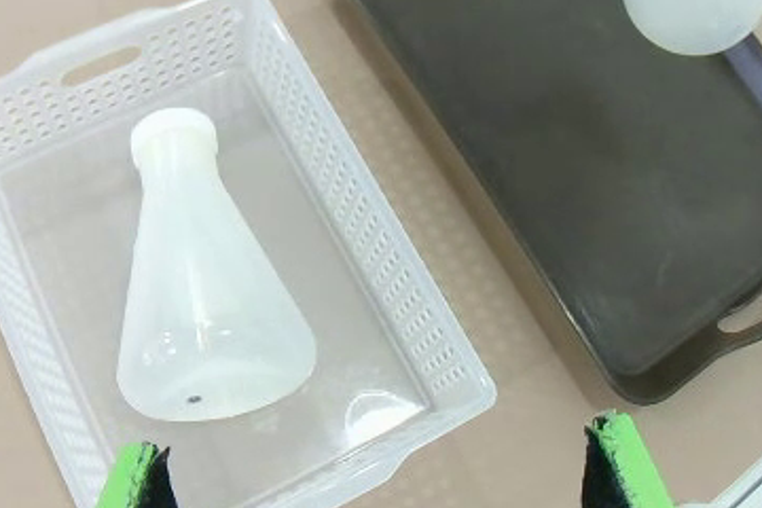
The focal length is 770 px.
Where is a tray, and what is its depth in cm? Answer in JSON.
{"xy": [32, 147], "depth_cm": 46.4}
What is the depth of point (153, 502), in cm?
12.3
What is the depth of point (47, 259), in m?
0.45
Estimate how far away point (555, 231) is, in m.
0.50
